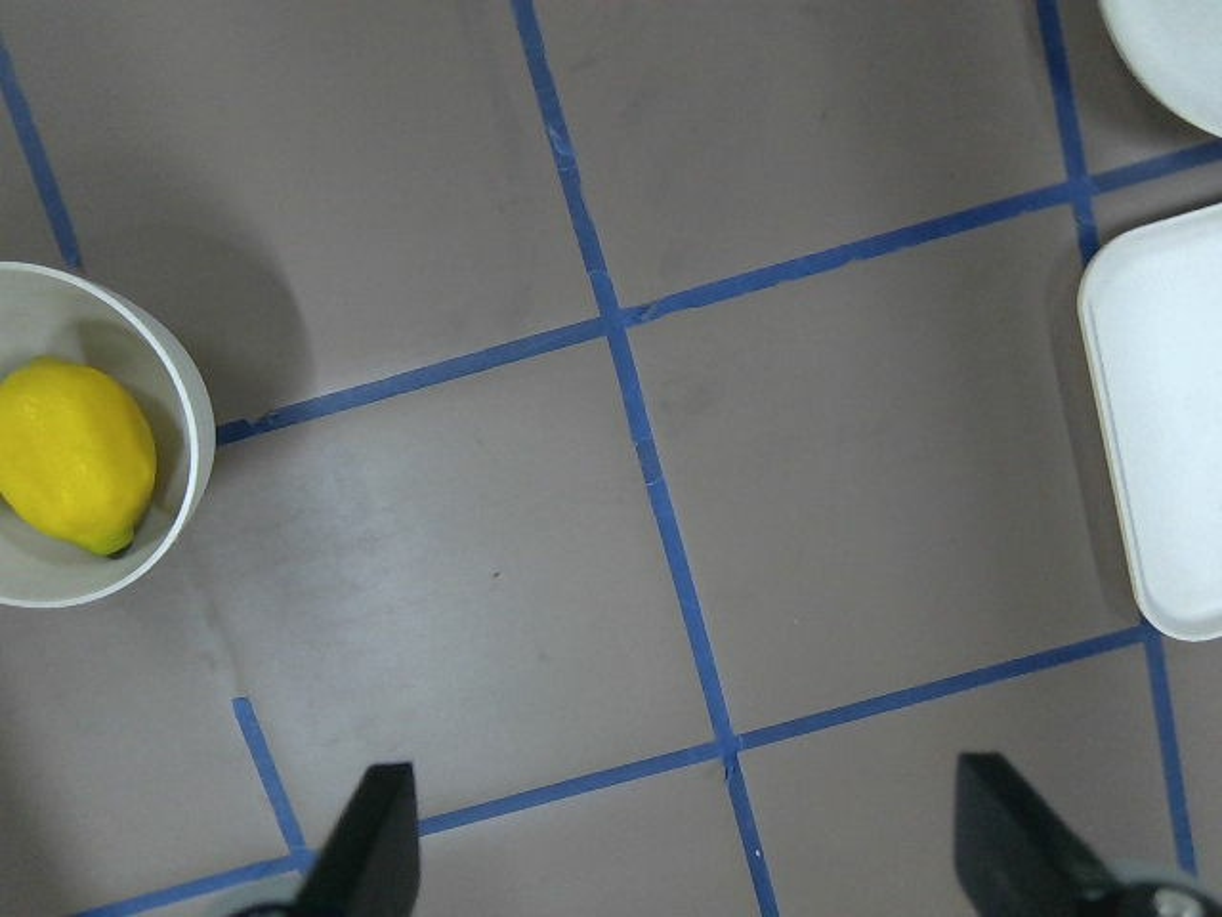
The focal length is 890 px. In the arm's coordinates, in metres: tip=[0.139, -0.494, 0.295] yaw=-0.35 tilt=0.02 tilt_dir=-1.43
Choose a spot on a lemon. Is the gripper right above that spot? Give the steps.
Lemon: at (71, 455)
Where the gripper would land: (635, 498)
Error right in the image ≈ -0.249 m
Error up in the image ≈ 0.036 m
Image right, in the arm's axes = (cos(yaw), sin(yaw)) = (cos(-0.35), sin(-0.35)) = (0.939, -0.343)
Image up, in the arm's axes = (-sin(yaw), cos(yaw)) = (0.343, 0.939)
Move = error right × image right + error up × image up = -0.249 × (0.939, -0.343) + 0.036 × (0.343, 0.939) = (-0.221, 0.119) m
Target = tip + move = (0.139, -0.494) + (-0.221, 0.119) = (-0.082, -0.375) m
Distance to move = √((-0.221)² + 0.119²) = 0.251 m
Lined up (within 0.02 m)? 0.251 ≥ 0.02, so no
